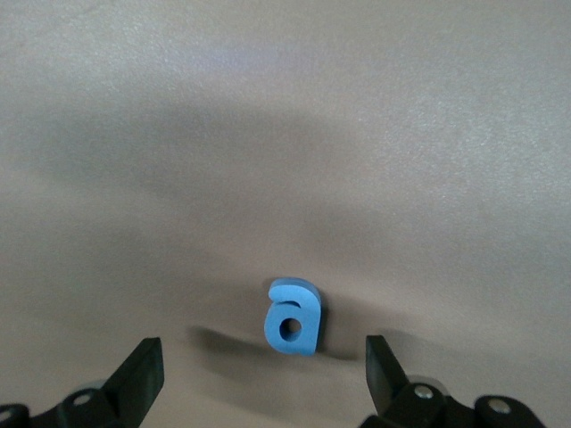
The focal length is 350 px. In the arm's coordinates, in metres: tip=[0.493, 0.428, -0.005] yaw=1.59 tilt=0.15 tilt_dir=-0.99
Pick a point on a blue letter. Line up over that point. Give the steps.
Blue letter: at (296, 299)
Spot straight below the gripper: (264, 341)
Gap right in the image ~ 0.017 m
Gap up in the image ~ 0.029 m
Image right, in the arm's axes = (cos(yaw), sin(yaw)) = (cos(1.59), sin(1.59)) = (-0.019, 1.000)
Image up, in the arm's axes = (-sin(yaw), cos(yaw)) = (-1.000, -0.019)
Move = gap right * image right + gap up * image up = 0.017 * (-0.019, 1.000) + 0.029 * (-1.000, -0.019) = (-0.029, 0.016) m
New position = tip + move = (0.493, 0.428) + (-0.029, 0.016) = (0.464, 0.444) m
Distance to move = sqrt((-0.029)**2 + 0.016**2) = 0.033 m
Lined up to begin with (within 0.02 m)? 0.033 >= 0.02, so no
